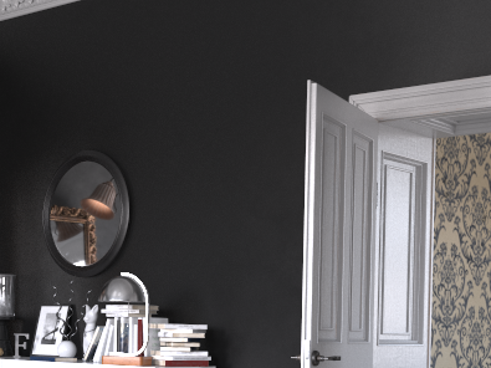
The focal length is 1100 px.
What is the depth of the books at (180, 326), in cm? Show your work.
Opposite edges: (155, 325), (207, 327)
Physical span ≈ 34.0 cm
Span in pixels = √((207 − 155)² + (327 − 325)²) = 52 px
Distance from the camera = focal length × physical span / span in pixels = 1100 × 34.0 / 52 = 719.2 cm
